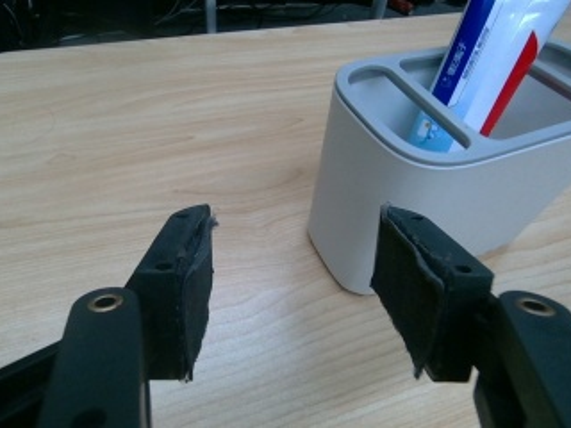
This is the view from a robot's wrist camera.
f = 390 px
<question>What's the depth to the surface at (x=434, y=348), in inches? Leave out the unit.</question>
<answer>3.0</answer>
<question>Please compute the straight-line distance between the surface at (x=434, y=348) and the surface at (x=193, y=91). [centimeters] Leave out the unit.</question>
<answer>33.3</answer>
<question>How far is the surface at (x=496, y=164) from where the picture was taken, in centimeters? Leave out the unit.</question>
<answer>16.2</answer>
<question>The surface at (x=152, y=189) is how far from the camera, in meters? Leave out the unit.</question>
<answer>0.273</answer>
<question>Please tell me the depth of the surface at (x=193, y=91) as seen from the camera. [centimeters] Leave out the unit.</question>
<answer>35.6</answer>
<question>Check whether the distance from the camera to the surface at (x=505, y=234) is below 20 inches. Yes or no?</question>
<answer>Yes.</answer>
